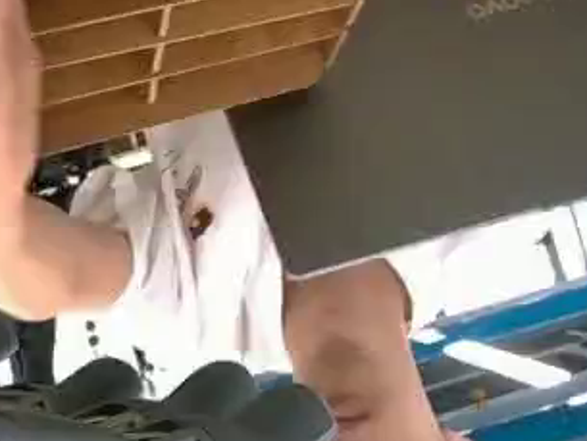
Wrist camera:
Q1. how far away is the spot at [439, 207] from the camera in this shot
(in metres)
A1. 0.451 metres

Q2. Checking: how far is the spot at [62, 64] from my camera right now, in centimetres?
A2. 33.2 centimetres

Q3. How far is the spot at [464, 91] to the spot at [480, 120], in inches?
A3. 0.7 inches

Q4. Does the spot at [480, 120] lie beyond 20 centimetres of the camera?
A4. yes

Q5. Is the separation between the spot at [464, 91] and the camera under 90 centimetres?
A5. yes

